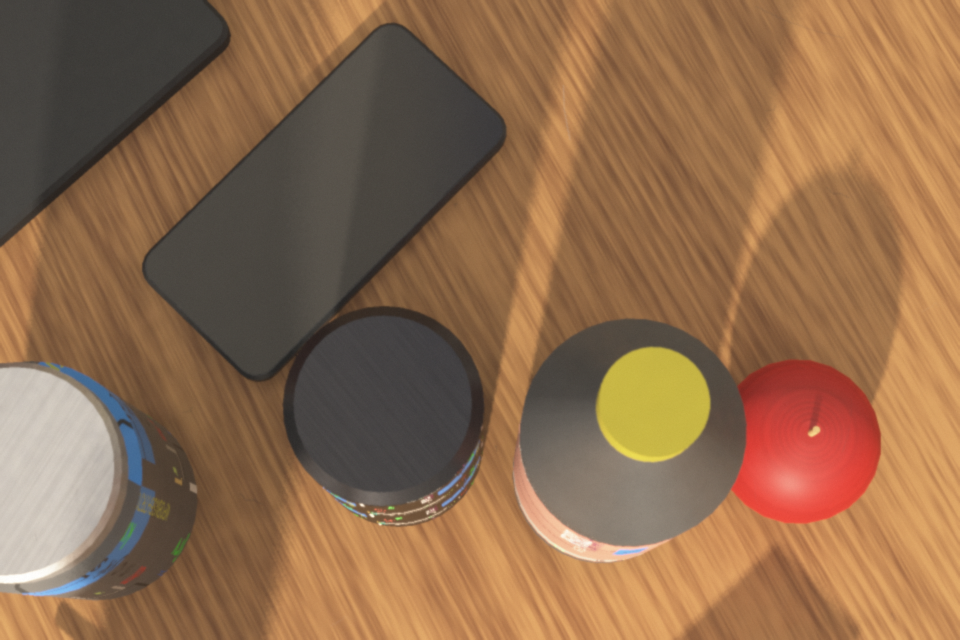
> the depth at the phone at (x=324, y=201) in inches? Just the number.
27.8
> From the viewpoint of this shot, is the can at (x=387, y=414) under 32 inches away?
Yes.
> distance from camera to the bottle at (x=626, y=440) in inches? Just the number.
18.8
